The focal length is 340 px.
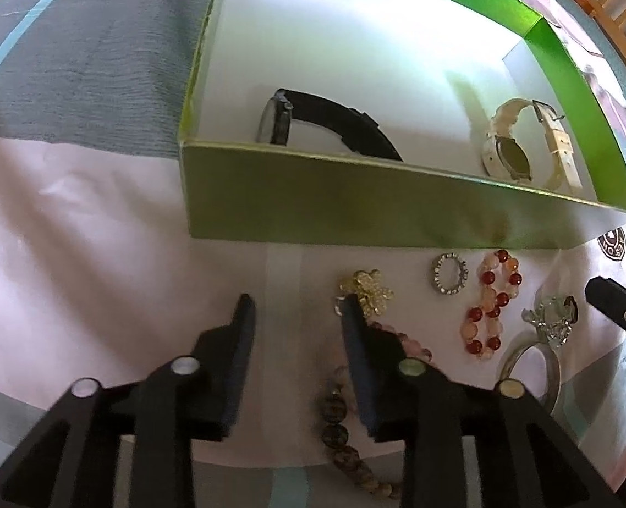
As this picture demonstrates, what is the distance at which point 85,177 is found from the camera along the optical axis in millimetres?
126

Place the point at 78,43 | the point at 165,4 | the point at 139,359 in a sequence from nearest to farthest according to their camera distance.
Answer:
the point at 139,359
the point at 78,43
the point at 165,4

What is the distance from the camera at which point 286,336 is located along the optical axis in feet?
0.452

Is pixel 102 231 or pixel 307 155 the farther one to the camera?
pixel 102 231

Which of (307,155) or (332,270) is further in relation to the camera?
(332,270)

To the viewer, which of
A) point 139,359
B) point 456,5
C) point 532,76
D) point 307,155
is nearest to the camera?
point 307,155

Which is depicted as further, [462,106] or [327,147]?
[462,106]

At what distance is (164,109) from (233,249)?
0.082 metres

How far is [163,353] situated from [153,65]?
0.494ft

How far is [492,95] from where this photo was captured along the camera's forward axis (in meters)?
0.237

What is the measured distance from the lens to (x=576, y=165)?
0.673 ft

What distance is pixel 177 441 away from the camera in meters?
0.057

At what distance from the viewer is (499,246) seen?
0.593 ft

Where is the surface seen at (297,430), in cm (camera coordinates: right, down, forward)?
(-0.6, 7.4, 12.8)

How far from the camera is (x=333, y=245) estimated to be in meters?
0.155

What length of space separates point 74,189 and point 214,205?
0.259ft

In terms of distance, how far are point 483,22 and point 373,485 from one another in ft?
1.140

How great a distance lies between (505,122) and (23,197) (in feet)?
0.950

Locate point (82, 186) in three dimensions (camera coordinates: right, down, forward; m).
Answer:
(-0.104, -0.028, 0.125)

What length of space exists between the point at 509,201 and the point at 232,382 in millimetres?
113

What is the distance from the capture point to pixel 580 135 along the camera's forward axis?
0.197 m

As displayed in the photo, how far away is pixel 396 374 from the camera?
3.18 inches

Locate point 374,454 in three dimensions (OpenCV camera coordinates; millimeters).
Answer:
(29, 93, 134)
